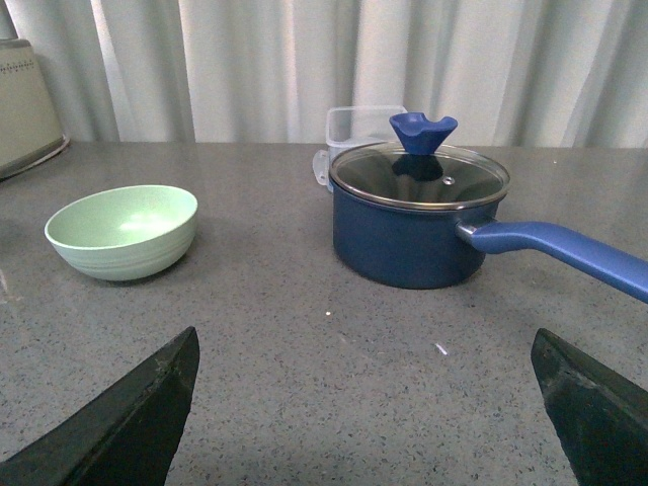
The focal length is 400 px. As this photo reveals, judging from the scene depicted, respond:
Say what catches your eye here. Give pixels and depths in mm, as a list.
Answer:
- green bowl (123,231): 439 mm

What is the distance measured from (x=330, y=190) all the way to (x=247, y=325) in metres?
0.286

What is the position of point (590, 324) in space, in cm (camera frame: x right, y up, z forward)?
(22.4, -6.4, 33.6)

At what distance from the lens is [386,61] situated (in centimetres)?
68.8

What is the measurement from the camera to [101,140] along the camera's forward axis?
818mm

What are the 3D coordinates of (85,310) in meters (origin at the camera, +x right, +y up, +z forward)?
(-0.210, -0.055, 0.352)

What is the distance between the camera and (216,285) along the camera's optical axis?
1.261 feet

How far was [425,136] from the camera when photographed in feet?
1.172

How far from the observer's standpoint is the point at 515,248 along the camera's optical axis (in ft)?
0.970

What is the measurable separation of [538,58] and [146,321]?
30.58 inches

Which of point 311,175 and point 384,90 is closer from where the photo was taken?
point 311,175

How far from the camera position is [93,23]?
699 millimetres

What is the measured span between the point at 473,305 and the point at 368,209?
12.7 centimetres

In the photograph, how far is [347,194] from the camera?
361mm

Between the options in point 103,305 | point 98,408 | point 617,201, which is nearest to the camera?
point 98,408

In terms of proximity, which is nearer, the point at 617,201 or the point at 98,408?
the point at 98,408

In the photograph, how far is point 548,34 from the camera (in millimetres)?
705

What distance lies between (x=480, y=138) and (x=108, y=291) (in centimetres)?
68.2
